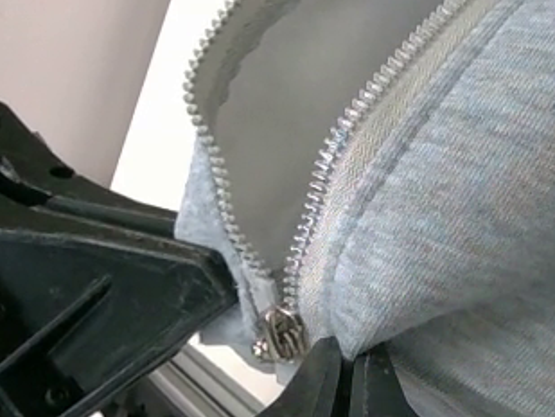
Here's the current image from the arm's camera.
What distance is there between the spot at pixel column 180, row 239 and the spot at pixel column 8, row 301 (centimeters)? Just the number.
6.4

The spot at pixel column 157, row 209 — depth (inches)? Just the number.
7.3

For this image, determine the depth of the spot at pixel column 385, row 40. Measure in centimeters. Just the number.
15.9

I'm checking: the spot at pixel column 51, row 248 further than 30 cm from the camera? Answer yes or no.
no

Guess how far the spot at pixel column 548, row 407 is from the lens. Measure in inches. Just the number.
5.3

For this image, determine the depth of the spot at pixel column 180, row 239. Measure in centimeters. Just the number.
17.6

